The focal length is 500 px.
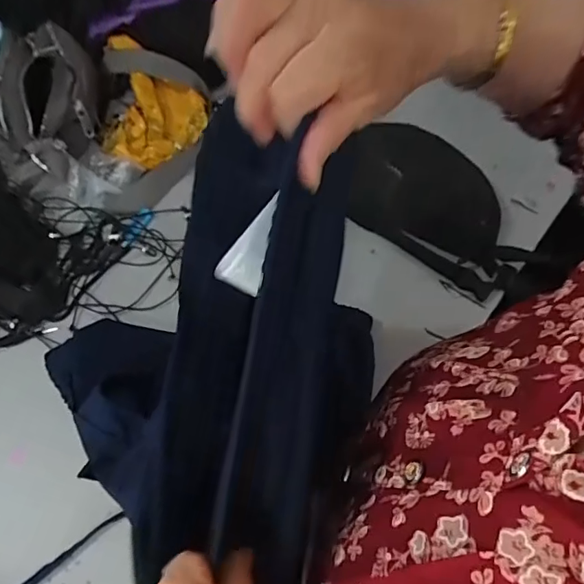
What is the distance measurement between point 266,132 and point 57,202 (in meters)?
0.53

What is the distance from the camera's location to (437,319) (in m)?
0.62

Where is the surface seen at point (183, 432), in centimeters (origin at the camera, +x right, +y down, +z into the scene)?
(-7.2, 9.4, 32.3)

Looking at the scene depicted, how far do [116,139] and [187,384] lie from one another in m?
0.51

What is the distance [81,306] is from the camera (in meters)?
0.63

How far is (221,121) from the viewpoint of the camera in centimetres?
28.3

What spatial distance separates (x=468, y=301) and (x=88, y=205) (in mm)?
528

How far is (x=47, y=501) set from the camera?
49.8 centimetres

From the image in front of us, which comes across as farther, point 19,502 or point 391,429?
point 19,502

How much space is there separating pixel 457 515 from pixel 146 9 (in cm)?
92.5

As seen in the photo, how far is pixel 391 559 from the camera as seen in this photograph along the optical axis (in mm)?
236

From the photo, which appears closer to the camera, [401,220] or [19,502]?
[19,502]

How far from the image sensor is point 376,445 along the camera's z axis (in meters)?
0.32

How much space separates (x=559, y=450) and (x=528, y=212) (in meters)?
0.59

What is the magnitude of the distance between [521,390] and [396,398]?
0.09 meters

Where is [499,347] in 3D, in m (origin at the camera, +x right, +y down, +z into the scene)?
(0.120, 0.033, 0.289)

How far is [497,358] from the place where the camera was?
0.28 m

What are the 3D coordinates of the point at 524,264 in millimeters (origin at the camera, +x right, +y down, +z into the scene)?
(288, -33, 627)

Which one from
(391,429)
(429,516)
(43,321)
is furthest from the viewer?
(43,321)

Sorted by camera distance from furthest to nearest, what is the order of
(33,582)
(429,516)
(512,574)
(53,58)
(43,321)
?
(53,58), (43,321), (33,582), (429,516), (512,574)

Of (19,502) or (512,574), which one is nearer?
(512,574)

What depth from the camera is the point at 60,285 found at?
0.65 metres

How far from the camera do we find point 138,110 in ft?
2.45
